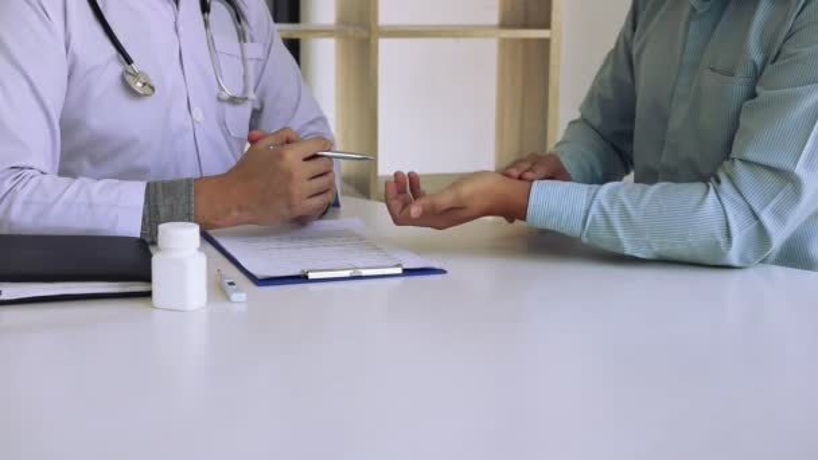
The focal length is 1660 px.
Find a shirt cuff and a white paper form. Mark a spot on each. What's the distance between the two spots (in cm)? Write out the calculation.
Shirt cuff: at (560, 206), depth ≈ 190.1 cm
White paper form: at (312, 249), depth ≈ 189.0 cm
Gap in the image plane ≈ 28.7 cm
Depth gap = 190.1 − 189.0 = 1.1 cm
Straight-line distance = √(gap in the image plane² + depth gap²) = √(28.7² + 1.1²) = 28.7 cm
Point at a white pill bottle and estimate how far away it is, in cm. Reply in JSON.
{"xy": [179, 268], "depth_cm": 164.0}
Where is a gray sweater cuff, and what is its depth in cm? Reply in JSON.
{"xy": [167, 205], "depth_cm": 192.0}
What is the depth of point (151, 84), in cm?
209.3
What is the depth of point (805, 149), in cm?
180.3
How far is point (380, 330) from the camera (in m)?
1.61
